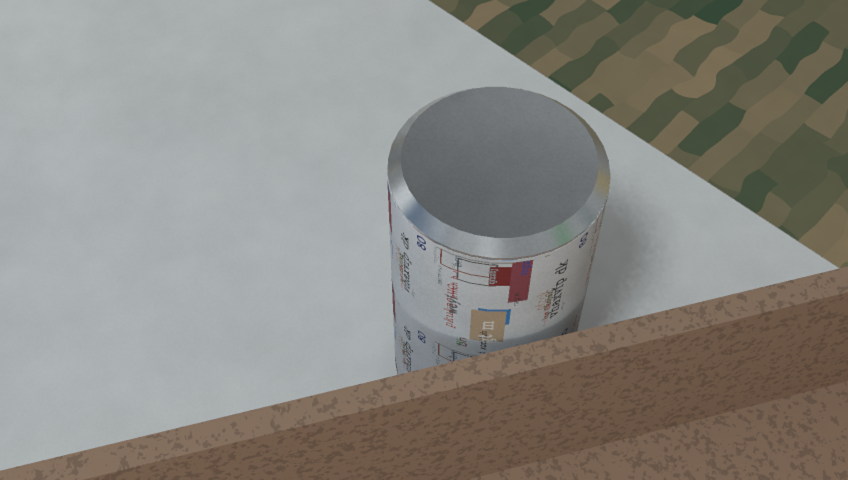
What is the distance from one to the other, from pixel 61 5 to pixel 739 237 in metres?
0.344

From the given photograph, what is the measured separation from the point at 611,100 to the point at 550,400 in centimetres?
117.2

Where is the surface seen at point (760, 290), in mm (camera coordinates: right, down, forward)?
(108, 16, 341)

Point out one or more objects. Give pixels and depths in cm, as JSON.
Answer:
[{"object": "can", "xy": [491, 223], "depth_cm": 29.7}]

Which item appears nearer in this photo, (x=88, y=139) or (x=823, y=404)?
(x=823, y=404)

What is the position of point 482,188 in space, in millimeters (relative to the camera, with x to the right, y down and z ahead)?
(17, -15, 305)

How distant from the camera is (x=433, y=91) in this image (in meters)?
0.495

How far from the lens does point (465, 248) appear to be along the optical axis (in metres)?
0.296

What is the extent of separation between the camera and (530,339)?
0.335 m

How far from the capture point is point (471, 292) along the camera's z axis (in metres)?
0.311

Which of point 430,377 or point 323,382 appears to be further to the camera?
point 323,382

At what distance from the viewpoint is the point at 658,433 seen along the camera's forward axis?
1.279ft

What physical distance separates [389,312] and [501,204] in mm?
133

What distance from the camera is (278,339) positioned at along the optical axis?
0.417m

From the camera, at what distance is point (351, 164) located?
0.469 m

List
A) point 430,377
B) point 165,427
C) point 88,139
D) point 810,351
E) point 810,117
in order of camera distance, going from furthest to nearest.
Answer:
1. point 810,117
2. point 88,139
3. point 165,427
4. point 810,351
5. point 430,377

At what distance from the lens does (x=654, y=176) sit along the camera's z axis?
465 millimetres

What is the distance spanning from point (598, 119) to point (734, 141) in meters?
1.003
